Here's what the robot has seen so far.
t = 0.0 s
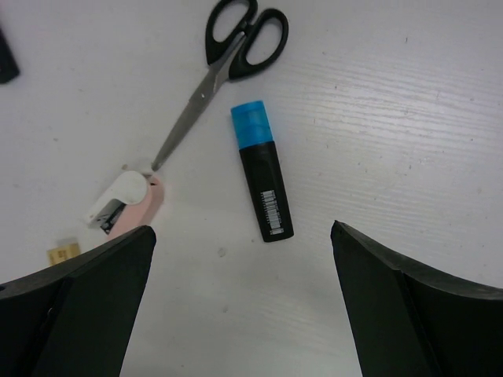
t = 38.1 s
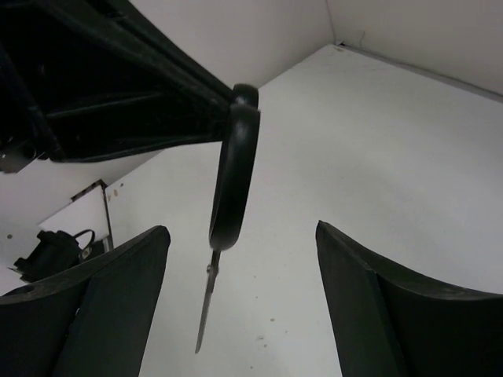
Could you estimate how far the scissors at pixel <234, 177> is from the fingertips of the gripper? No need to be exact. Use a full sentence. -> The Euclidean distance from the gripper fingertips to the scissors at pixel <234, 177> is 45 millimetres.
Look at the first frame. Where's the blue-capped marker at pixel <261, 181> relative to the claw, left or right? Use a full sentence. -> To center on the blue-capped marker at pixel <261, 181>, the arm must translate right.
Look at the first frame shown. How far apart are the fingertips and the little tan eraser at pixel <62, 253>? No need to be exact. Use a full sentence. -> The distance separating the little tan eraser at pixel <62, 253> from the fingertips is 191 millimetres.
